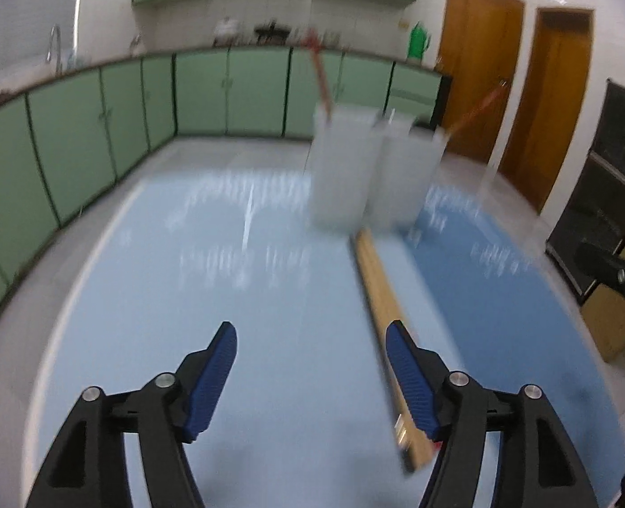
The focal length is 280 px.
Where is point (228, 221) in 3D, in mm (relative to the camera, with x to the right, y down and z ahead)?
(-97, -37, 304)

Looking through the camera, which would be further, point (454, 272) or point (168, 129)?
point (168, 129)

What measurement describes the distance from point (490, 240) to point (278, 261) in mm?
305

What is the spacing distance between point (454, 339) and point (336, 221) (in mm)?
183

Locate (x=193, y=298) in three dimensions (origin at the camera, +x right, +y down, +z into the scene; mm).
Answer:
(-103, 38, 219)

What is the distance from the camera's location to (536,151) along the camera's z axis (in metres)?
1.809

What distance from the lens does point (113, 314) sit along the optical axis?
0.190 m

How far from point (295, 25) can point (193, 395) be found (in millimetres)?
2638

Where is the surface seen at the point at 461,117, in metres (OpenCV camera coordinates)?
(1.471, -1.342, 2.182)

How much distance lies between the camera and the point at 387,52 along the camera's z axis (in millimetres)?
1869

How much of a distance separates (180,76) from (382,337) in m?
2.307

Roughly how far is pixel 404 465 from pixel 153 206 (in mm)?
380

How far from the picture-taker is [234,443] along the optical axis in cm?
13.7

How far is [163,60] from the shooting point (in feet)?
4.659

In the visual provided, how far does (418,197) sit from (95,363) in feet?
1.203

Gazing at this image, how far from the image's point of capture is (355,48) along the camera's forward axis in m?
1.878

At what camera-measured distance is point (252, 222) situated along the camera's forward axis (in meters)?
0.308

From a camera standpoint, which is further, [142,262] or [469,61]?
[469,61]

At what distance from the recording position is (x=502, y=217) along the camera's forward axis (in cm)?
155.2

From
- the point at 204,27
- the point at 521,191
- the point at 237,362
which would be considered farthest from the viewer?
the point at 521,191

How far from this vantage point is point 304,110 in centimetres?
183.1

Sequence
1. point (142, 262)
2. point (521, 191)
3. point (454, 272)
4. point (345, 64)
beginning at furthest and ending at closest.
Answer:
1. point (521, 191)
2. point (345, 64)
3. point (454, 272)
4. point (142, 262)

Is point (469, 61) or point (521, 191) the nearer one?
point (469, 61)
